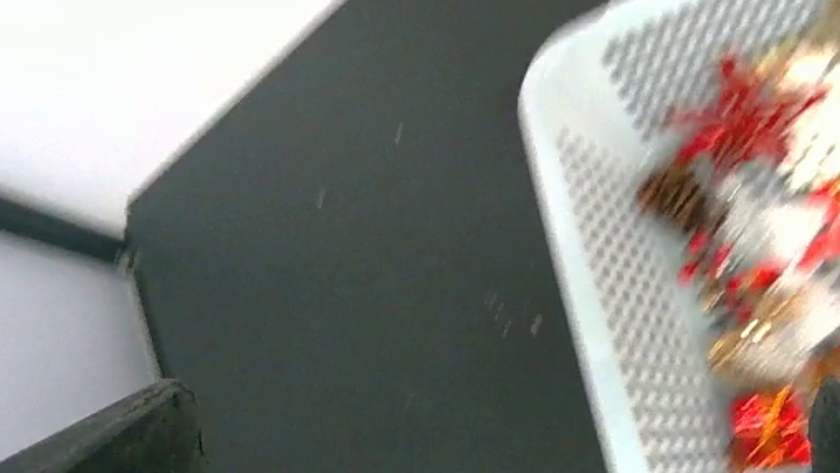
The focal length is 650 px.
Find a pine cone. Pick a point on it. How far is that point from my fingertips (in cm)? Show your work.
Where the fingertips would meet: at (510, 417), depth ≈ 9.6 cm
Pine cone: at (672, 192), depth ≈ 37.2 cm
Forward = object depth - fingertip depth = 37.2 - 9.6 = 27.6 cm
Right of the fingertips ≈ 9.4 cm
Down from the fingertips ≈ -3.4 cm
Distance = √(forward² + right² + down²) = √(27.6² + 9.4² + (-3.4)²) = 29.4 cm
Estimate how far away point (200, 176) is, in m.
0.626
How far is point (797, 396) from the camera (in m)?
0.310
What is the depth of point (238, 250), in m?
0.564
